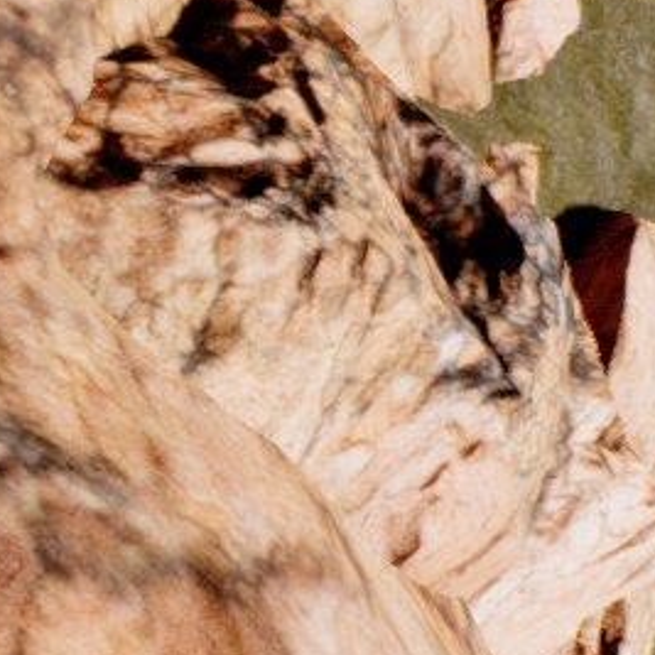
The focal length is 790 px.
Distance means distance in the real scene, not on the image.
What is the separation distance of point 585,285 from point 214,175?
9.72 metres

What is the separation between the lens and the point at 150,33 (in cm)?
650

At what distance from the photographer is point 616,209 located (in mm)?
15448

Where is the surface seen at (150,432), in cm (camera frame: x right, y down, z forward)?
(-91, 55, 388)

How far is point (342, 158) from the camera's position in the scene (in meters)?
5.91

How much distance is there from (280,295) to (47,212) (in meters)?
1.52

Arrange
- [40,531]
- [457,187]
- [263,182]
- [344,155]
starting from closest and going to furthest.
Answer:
[40,531]
[263,182]
[344,155]
[457,187]

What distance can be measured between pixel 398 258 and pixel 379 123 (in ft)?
7.75

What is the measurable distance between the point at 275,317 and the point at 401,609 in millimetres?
2088

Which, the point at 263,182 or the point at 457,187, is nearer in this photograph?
the point at 263,182

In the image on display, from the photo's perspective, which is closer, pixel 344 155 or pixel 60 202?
pixel 60 202

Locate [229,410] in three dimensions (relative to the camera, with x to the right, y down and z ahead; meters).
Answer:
(-0.64, 0.55, 4.93)

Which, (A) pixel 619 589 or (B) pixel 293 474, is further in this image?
(A) pixel 619 589

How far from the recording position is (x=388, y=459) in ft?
18.7

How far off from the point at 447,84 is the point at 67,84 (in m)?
8.58

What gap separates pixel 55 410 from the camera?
334 cm

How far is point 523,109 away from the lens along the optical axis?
14.1 m

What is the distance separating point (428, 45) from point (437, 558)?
28.1 ft

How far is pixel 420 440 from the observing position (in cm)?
585

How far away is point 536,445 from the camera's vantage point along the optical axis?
6914 millimetres

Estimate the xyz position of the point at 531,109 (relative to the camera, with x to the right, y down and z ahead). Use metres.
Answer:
(3.38, -3.64, 14.24)

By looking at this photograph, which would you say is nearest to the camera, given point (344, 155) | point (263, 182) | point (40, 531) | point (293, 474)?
point (40, 531)

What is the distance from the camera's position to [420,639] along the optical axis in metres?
5.04
